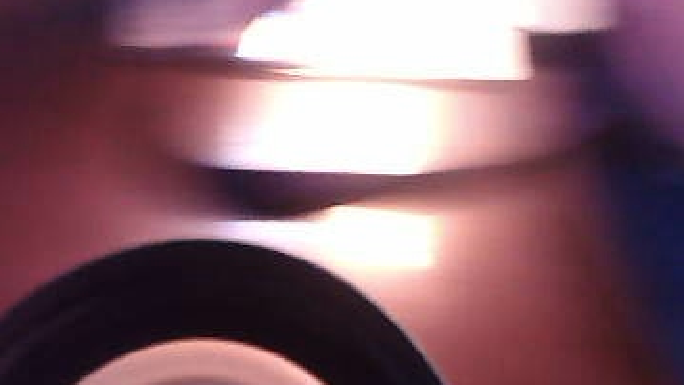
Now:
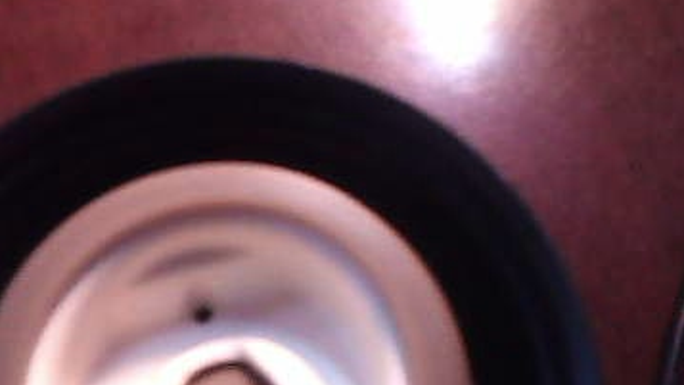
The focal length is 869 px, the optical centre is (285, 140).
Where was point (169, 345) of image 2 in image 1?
moved
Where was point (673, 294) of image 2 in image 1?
out of view
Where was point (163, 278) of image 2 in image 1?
moved
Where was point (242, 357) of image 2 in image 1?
moved
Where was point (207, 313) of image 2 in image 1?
moved
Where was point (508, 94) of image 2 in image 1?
out of view
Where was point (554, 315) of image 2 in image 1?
on the gripper
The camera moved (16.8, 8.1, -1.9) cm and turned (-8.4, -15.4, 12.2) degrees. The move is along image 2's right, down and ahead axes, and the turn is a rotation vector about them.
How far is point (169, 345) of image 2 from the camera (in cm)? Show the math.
Match in image 1: it moved, so can't triangulate
Depth by eye ≈ 7.5 cm
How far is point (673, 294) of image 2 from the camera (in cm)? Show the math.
Match in image 1: out of view, so can't triangulate
Depth by eye ≈ 18.1 cm
